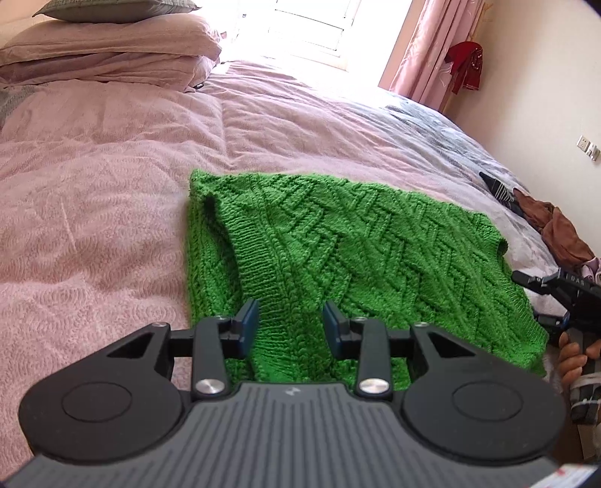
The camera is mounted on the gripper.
**Question:** At what distance from the camera does the pink bedspread located at (94, 207) appear?
**Answer:** 20.4 centimeters.

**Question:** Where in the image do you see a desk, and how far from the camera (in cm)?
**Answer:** Can't see any desk.

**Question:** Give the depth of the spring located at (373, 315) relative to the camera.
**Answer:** Spring not visible.

